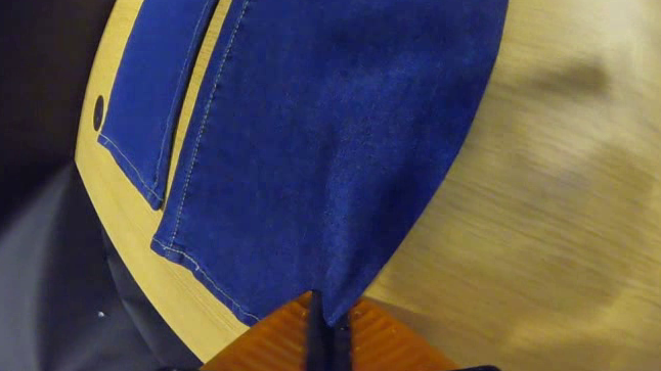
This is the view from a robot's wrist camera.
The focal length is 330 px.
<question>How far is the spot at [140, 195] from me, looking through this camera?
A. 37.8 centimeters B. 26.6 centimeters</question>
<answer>B. 26.6 centimeters</answer>
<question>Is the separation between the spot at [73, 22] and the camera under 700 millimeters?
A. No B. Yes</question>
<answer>B. Yes</answer>
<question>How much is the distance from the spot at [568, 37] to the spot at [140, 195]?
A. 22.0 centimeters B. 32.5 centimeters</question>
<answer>B. 32.5 centimeters</answer>
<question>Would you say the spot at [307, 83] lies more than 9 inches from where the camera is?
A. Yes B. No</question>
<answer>B. No</answer>
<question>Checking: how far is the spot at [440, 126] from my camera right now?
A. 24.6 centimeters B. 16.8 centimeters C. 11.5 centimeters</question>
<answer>C. 11.5 centimeters</answer>
